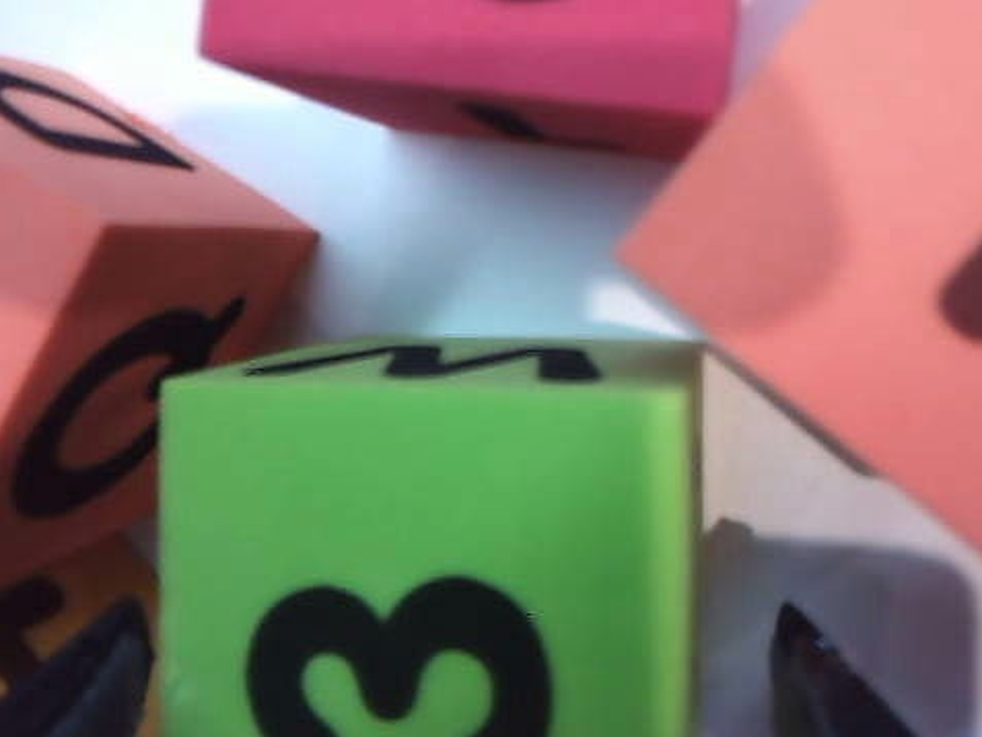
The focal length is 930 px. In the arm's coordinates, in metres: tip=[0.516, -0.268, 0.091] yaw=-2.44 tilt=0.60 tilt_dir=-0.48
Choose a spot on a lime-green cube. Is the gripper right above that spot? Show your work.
Lime-green cube: pixel (429, 558)
Going straight down, the gripper lands at: (453, 638)
Offset right in the picture: about 0.001 m
Offset up in the picture: about 0.011 m
Picture right, in the arm's axes = (cos(yaw), sin(yaw)) = (cos(-2.44), sin(-2.44)) = (-0.764, -0.645)
Picture up, in the arm's axes = (-sin(yaw), cos(yaw)) = (0.645, -0.764)
Move = offset right * picture right + offset up * picture up = 0.001 * (-0.764, -0.645) + 0.011 * (0.645, -0.764) = (0.006, -0.009) m
New position = tip + move = (0.516, -0.268) + (0.006, -0.009) = (0.522, -0.277) m
Length of the move = sqrt(0.006^2 + (-0.009)^2) = 0.011 m
Lined up (within 0.02 m)? 0.011 < 0.02, so yes
